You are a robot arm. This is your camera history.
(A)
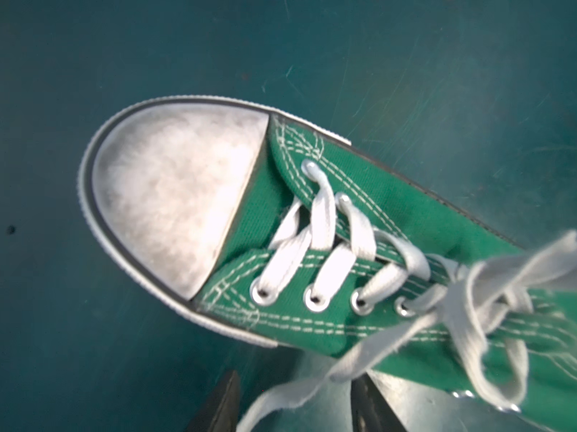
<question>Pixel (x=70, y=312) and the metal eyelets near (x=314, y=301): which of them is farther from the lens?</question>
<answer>Pixel (x=70, y=312)</answer>
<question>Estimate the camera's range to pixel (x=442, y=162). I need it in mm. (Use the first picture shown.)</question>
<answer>Approx. 139 millimetres</answer>
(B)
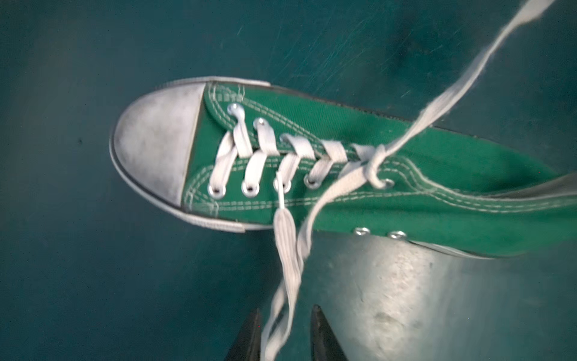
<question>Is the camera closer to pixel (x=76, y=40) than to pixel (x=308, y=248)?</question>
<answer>No</answer>
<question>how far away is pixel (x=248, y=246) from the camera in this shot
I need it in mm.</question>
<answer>Approx. 146 millimetres</answer>
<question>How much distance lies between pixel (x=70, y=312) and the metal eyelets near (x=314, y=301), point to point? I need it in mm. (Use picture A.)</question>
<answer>Approx. 107 millimetres</answer>
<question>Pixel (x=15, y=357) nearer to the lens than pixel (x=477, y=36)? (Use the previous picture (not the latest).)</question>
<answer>Yes</answer>
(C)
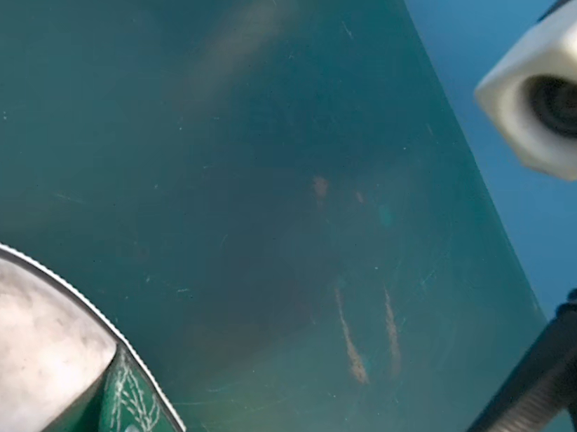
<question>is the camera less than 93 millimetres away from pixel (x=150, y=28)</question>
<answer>No</answer>
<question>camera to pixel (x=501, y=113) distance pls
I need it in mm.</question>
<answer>Approx. 123 millimetres</answer>
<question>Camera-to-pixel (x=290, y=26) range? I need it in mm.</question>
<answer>Approx. 337 millimetres</answer>
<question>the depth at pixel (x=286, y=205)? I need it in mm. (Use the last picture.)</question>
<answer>Approx. 263 millimetres</answer>
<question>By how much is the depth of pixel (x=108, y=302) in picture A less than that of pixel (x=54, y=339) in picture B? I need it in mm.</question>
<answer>41 millimetres</answer>
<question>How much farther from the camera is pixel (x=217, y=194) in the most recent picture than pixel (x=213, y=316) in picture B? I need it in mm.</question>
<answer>82 millimetres</answer>
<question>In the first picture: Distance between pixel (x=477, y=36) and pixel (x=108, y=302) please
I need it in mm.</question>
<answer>Approx. 247 millimetres</answer>
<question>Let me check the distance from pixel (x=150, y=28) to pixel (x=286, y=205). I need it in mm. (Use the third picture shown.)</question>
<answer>Approx. 109 millimetres</answer>
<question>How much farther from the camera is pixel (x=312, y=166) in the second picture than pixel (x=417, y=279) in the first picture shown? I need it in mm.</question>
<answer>21 millimetres</answer>
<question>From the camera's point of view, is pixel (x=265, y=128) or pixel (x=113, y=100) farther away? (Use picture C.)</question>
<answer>Pixel (x=265, y=128)</answer>
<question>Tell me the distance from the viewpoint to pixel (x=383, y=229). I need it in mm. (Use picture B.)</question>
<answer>Approx. 101 millimetres</answer>
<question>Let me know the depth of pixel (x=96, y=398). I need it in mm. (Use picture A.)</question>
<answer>Approx. 100 millimetres</answer>
